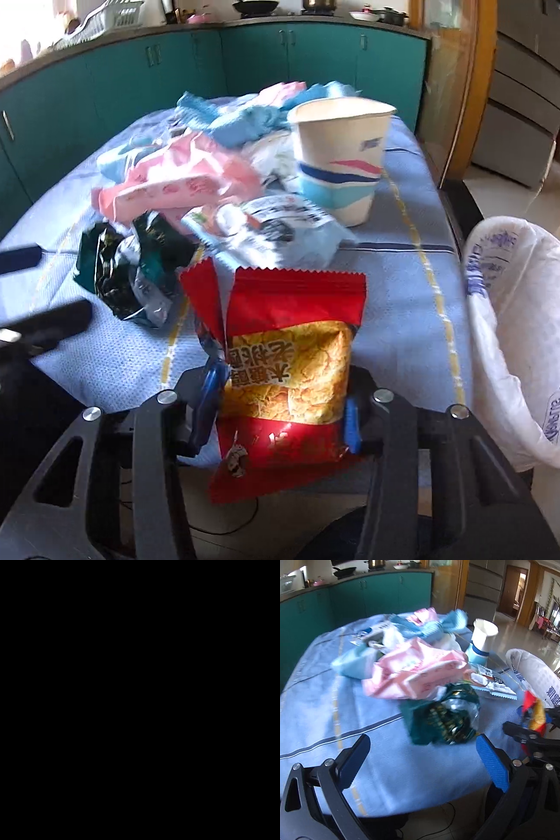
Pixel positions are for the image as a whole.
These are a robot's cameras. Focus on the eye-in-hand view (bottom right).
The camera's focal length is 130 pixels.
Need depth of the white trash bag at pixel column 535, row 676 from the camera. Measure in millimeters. 359 mm
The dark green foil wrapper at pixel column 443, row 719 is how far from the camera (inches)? 4.7 in
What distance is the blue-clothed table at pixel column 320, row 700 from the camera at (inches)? 6.9 in
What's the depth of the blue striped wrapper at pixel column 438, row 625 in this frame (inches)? 7.7 in
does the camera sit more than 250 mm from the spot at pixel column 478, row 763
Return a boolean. false
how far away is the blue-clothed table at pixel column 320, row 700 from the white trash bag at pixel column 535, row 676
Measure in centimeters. 64.6 cm
